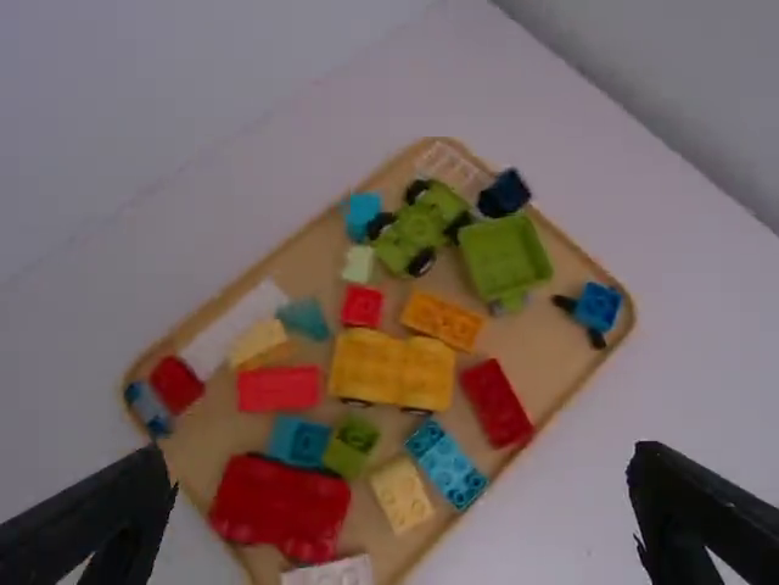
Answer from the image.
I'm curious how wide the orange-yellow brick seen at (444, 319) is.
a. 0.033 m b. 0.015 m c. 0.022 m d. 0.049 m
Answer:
a.
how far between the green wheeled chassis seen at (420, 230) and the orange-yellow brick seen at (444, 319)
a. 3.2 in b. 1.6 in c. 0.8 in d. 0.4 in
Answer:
a.
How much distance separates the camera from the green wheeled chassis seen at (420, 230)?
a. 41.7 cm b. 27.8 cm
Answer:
a.
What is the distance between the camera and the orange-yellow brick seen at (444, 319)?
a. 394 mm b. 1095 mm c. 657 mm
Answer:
a.
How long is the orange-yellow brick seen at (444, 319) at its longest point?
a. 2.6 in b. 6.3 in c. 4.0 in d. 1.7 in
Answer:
a.
